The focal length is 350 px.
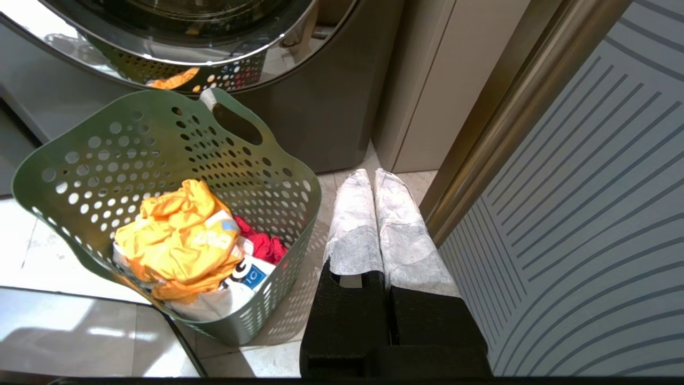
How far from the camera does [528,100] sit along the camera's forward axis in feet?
0.898

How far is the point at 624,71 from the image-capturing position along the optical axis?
0.221 m

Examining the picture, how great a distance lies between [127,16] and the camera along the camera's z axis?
1.709ft

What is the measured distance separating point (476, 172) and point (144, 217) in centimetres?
64.0

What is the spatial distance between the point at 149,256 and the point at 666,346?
2.267 ft

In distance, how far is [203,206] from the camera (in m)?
0.690

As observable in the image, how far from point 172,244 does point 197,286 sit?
0.092m

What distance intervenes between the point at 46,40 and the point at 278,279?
0.469 meters

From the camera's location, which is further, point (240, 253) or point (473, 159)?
point (240, 253)

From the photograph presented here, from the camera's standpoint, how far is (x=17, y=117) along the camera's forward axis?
660mm

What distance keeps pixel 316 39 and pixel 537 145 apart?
1.323 feet

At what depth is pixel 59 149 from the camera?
1.669ft

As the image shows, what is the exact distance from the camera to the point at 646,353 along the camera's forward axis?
0.209m

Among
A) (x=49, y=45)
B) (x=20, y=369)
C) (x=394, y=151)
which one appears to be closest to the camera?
(x=49, y=45)

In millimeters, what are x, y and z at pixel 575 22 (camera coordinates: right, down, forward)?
(155, -115, 225)

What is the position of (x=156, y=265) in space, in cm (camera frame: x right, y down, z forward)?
(-32.9, 12.4, 61.7)

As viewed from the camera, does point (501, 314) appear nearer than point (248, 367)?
Yes

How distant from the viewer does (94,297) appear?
67.4 cm

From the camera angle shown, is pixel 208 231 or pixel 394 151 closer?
pixel 208 231

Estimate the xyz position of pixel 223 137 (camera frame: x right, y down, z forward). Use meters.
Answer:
(-0.200, -0.099, 0.586)

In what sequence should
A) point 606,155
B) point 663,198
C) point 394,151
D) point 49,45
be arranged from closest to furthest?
point 663,198, point 606,155, point 49,45, point 394,151

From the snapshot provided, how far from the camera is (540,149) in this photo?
28.4 cm

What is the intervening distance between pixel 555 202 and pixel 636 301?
0.276 ft
